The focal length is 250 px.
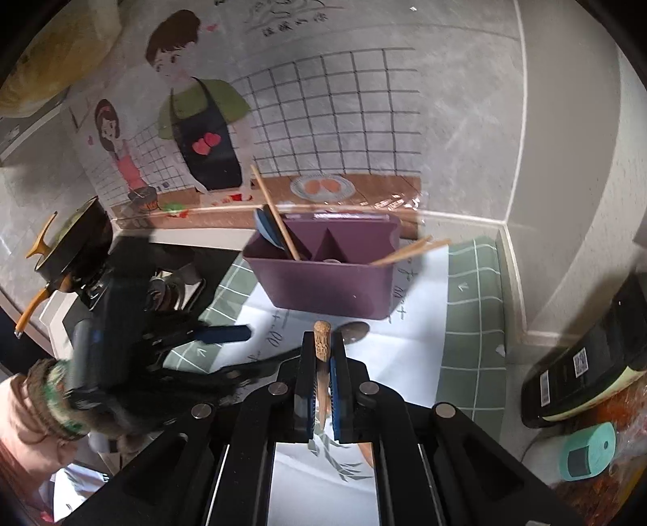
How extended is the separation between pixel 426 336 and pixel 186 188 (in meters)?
0.599

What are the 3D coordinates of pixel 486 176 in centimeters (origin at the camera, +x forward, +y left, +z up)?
(28.0, -23.5, 14.1)

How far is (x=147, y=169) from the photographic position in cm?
51.2

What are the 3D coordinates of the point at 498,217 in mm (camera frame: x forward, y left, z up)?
(316, -280, 92)

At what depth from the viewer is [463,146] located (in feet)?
0.869

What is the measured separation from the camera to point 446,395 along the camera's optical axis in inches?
9.18

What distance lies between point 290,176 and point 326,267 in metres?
0.223

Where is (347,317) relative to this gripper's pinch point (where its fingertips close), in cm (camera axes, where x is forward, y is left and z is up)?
(20.7, -3.3, -2.2)

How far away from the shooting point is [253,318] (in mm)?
366

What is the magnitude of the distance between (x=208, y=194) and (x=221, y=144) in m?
0.149

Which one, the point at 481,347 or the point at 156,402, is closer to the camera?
the point at 156,402

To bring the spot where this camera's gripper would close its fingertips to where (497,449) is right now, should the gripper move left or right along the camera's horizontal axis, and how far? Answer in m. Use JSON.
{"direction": "right", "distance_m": 0.048}

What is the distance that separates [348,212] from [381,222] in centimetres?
13.8

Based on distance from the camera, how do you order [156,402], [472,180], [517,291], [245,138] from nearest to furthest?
[156,402]
[517,291]
[472,180]
[245,138]

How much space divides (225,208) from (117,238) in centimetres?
70.4

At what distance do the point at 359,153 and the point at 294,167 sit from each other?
0.116m

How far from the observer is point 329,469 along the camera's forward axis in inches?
8.06

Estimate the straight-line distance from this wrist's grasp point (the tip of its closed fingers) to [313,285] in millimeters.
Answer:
175

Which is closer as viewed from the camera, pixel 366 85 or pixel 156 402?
pixel 156 402

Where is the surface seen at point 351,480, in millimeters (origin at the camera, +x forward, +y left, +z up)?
(191, -30, -213)

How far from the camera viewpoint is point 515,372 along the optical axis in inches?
8.74

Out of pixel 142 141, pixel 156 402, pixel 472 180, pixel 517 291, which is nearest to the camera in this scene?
pixel 156 402

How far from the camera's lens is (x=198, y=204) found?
552 millimetres

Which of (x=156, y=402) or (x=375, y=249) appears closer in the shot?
(x=156, y=402)

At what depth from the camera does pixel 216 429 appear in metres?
0.064

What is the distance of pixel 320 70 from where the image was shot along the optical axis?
250 mm

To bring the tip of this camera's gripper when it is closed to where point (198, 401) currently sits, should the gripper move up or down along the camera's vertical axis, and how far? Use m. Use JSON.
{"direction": "down", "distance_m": 0.047}
